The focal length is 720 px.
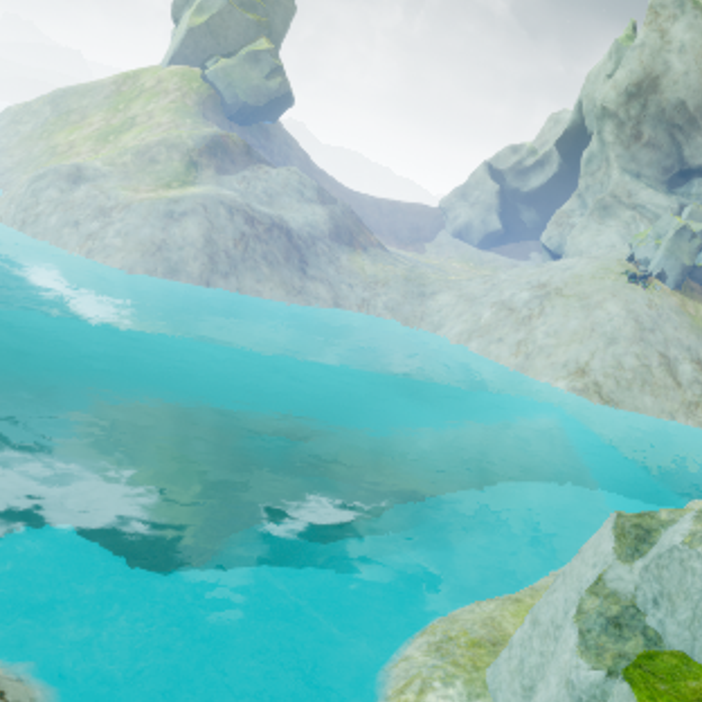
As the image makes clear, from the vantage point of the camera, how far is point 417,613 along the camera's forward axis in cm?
1436

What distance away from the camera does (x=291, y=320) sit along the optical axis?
4227 centimetres

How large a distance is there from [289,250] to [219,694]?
123 ft

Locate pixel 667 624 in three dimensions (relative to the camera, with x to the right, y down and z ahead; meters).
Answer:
(4.05, 3.51, 8.35)

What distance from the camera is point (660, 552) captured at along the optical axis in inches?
345

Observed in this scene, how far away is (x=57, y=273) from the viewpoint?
4192 centimetres

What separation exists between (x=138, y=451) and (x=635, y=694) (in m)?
29.1

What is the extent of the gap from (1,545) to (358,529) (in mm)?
13273

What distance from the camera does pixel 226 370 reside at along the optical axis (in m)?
37.1

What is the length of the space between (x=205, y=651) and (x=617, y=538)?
725cm

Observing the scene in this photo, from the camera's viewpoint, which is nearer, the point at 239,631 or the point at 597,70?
the point at 239,631

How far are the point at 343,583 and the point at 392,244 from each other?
58004 millimetres

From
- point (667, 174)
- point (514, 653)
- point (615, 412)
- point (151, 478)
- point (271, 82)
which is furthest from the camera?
point (271, 82)

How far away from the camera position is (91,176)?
4880 centimetres

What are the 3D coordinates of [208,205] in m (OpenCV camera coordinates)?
(-7.68, -7.97, 45.28)

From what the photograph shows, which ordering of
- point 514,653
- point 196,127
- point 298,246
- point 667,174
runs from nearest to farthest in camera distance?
point 514,653, point 298,246, point 667,174, point 196,127

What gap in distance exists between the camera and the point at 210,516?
2977 centimetres

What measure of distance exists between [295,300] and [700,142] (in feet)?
108

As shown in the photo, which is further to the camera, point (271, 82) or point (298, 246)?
point (271, 82)

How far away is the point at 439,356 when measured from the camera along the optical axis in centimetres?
4342

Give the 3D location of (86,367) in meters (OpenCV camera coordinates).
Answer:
(-11.88, 1.08, 36.76)

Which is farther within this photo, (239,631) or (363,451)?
(363,451)

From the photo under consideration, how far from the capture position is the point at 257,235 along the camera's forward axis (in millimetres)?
45900
